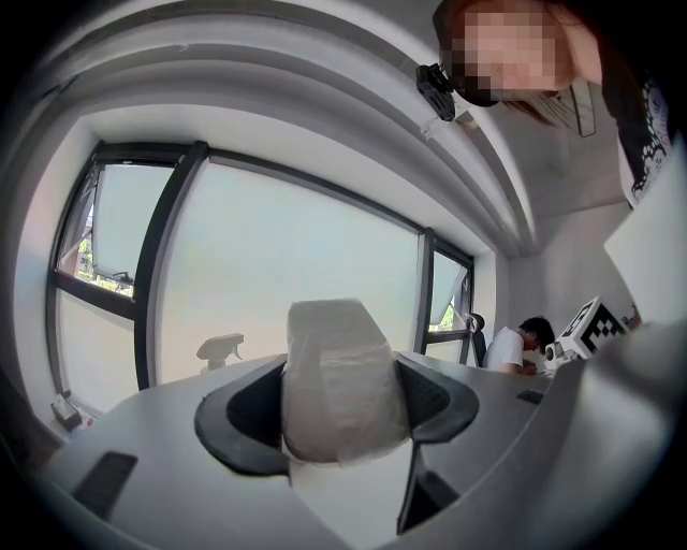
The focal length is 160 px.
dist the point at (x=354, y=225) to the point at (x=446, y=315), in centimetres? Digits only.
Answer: 141.2
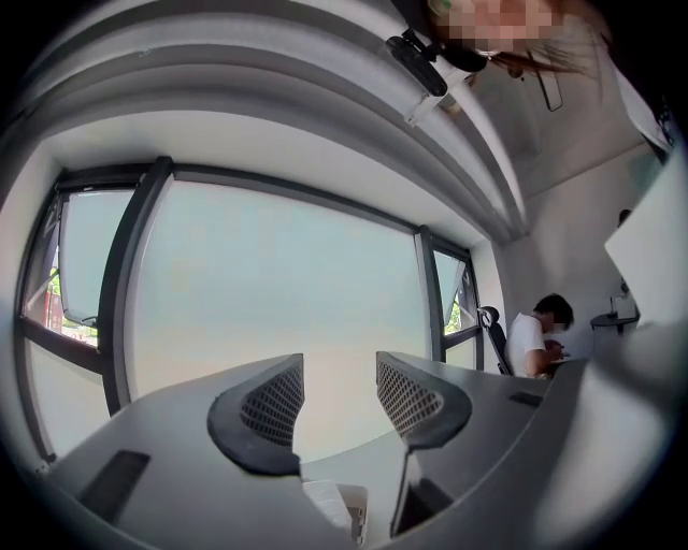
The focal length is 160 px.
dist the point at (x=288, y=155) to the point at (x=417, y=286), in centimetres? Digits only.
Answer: 107.7
